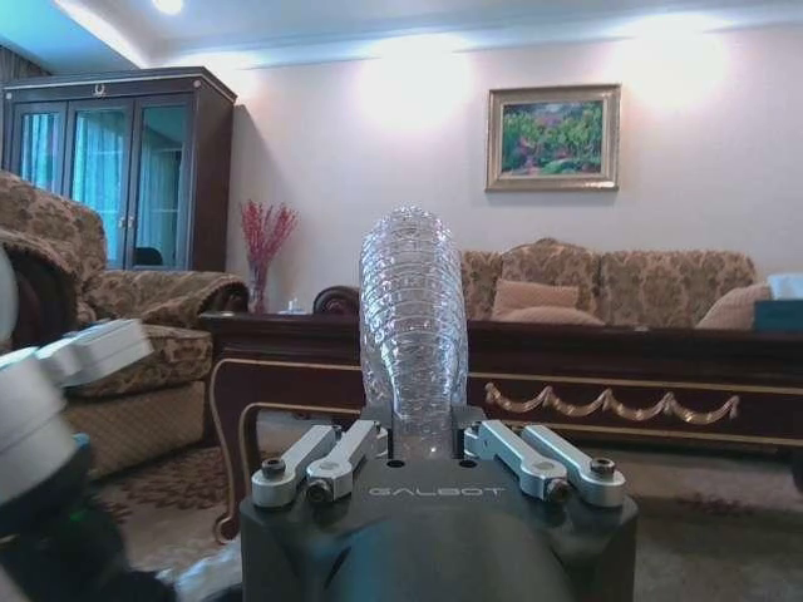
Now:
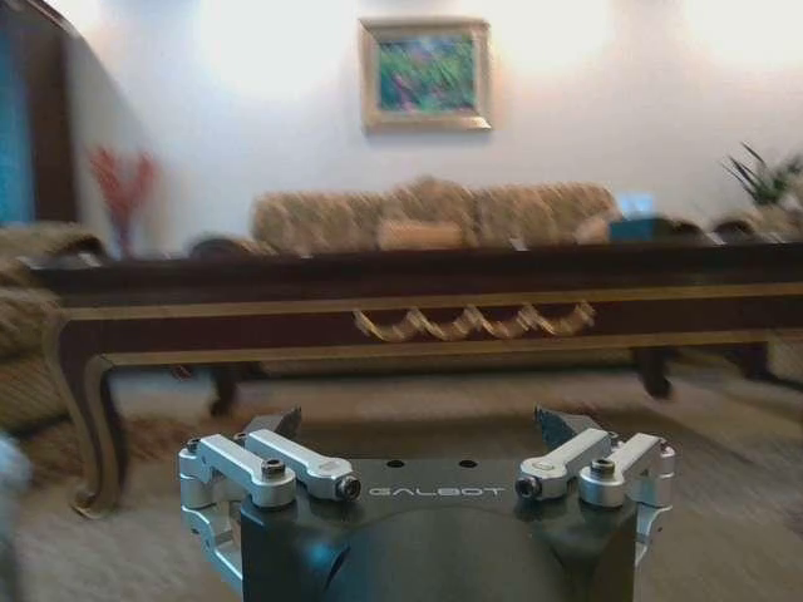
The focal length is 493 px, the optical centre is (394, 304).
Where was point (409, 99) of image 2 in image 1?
[533, 162]
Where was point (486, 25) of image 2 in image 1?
[616, 88]
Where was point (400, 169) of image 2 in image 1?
[520, 229]
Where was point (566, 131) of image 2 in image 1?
[702, 194]
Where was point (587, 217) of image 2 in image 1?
[725, 287]
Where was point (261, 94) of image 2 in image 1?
[391, 156]
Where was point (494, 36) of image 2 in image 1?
[624, 97]
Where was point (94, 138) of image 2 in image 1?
[246, 193]
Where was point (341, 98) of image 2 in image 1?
[466, 160]
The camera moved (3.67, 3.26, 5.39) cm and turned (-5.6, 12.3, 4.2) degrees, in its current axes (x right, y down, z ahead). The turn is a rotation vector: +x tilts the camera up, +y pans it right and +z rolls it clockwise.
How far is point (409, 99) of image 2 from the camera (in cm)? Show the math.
Match in image 1: (533, 162)
Lens distortion: small
Corrected for the turn = (533, 162) rotated by (5.6, -12.3, -4.2) degrees = (414, 108)
Disparity in y = 108 − 99 = 9 px, too small to triangulate
Estimated depth ≈ 302.7 cm
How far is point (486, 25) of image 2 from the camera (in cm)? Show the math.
Match in image 1: (616, 88)
Lens distortion: small
Corrected for the turn = (616, 88) rotated by (5.6, -12.3, -4.2) degrees = (488, 33)
Disparity in y = 33 − 25 = 8 px, too small to triangulate
Estimated depth ≈ 298.2 cm
